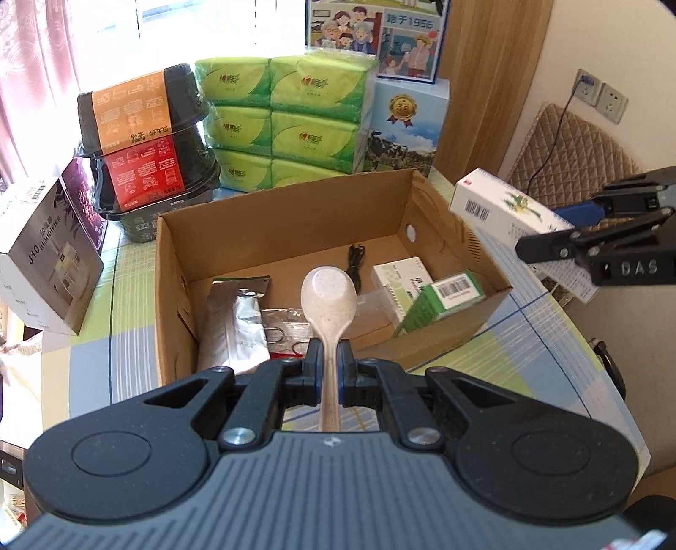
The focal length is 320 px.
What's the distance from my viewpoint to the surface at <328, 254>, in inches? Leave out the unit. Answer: 18.3
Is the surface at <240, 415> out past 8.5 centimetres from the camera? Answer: no
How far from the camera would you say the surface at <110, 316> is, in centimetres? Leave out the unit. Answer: 36.6
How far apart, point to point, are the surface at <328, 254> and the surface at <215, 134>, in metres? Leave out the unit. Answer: 0.273
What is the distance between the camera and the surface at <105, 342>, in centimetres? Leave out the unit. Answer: 34.0
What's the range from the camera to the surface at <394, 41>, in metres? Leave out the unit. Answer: 0.398
